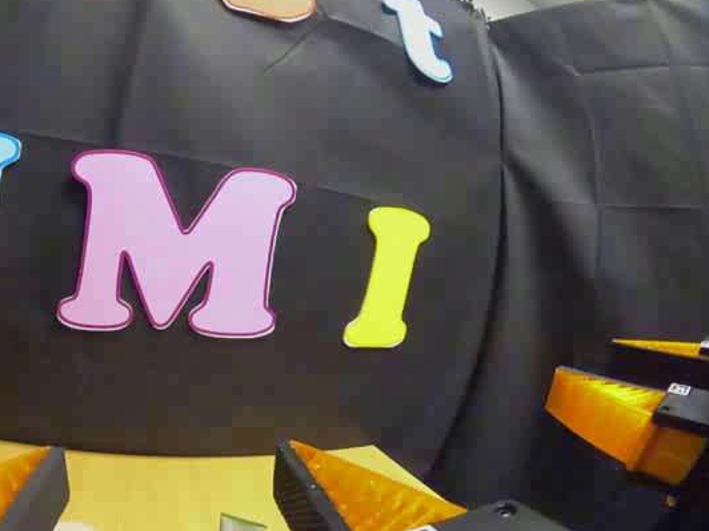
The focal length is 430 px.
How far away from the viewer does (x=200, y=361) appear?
2.196ft

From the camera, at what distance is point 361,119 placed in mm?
804

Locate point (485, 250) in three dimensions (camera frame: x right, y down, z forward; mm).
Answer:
(320, -35, 989)

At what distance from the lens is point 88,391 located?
0.580 meters

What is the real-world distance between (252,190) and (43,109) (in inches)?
14.73

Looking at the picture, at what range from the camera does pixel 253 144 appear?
67.5 centimetres

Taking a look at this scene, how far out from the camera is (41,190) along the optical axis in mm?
496

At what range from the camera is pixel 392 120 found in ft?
2.767

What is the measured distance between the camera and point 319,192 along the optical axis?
29.86 inches

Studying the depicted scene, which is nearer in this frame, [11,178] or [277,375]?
[11,178]

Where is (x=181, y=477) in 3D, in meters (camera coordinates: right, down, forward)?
(-0.261, 0.430, 0.624)

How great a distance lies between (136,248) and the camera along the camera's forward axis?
584mm

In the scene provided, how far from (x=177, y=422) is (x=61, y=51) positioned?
30.24 inches

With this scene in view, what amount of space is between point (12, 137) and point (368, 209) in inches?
25.08

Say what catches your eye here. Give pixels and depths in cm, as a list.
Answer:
- yellow wood-grain tabletop (169, 513): 51.1 cm

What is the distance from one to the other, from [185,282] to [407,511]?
60.5cm
